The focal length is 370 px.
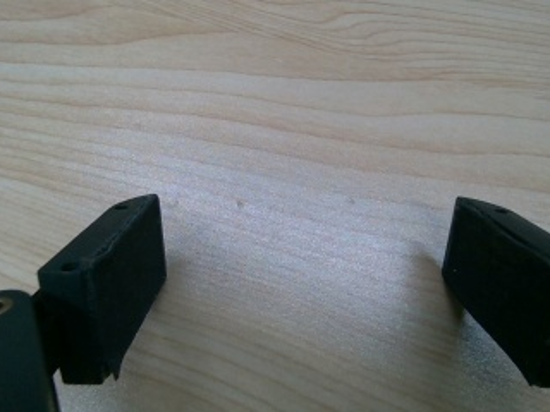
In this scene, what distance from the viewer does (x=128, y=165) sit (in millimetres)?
118

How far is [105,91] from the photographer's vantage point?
0.133 metres

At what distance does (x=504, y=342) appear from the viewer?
0.073 m

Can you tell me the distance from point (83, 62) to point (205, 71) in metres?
0.047

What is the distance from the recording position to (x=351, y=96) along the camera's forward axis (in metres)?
0.132

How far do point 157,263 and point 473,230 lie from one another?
0.072m

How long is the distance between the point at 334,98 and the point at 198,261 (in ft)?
0.241

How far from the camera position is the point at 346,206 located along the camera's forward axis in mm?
112

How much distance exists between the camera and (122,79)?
13.5 cm

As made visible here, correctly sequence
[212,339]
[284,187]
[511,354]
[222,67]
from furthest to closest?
[222,67]
[284,187]
[212,339]
[511,354]

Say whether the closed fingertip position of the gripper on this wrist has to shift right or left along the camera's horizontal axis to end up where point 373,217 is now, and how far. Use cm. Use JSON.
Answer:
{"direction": "right", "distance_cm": 2.1}

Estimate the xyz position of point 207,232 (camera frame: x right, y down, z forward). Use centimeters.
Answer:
(-2.0, 0.8, 10.8)

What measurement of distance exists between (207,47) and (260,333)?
0.108m

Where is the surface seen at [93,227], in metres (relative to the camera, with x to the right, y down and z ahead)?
(-0.036, 0.004, 0.073)

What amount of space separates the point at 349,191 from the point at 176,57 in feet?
0.274

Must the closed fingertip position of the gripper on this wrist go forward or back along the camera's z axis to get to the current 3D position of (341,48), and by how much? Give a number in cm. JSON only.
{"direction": "forward", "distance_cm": 3.1}

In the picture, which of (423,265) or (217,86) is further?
(217,86)

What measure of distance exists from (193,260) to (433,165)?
0.262ft

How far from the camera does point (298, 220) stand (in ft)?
0.360

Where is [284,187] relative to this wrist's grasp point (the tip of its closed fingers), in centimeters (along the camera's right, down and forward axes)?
(-0.6, -1.4, 0.2)

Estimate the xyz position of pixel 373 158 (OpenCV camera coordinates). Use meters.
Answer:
(0.032, -0.015, 0.120)

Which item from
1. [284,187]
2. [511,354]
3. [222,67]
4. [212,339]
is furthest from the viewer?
[222,67]

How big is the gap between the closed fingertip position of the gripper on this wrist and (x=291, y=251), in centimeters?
0.9

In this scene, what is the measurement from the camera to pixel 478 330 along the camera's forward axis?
0.313 ft

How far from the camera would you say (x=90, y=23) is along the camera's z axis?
0.149m

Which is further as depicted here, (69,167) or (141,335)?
(69,167)
